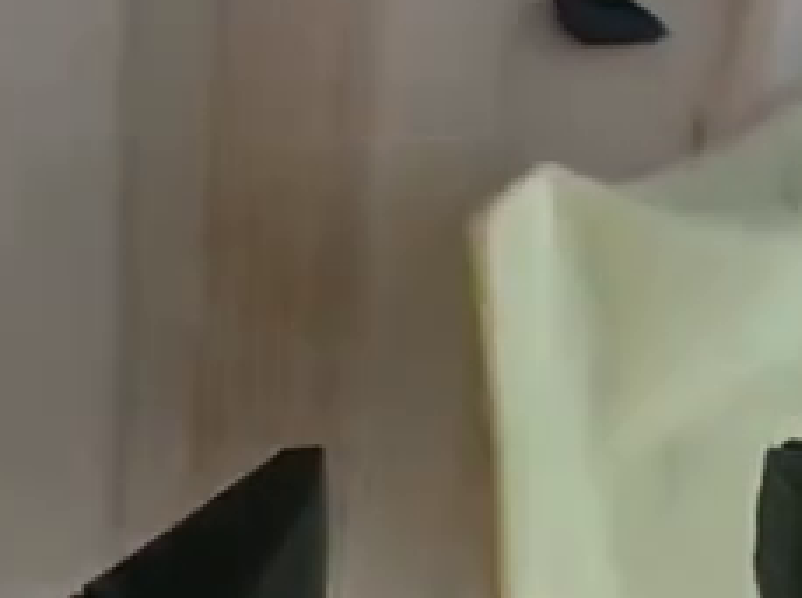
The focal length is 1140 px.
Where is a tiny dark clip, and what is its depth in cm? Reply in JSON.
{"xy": [611, 19], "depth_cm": 12.6}
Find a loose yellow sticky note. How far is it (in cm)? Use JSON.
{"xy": [691, 477], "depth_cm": 13.0}
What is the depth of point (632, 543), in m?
0.130
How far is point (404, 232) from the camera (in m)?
0.126
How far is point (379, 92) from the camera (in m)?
0.124
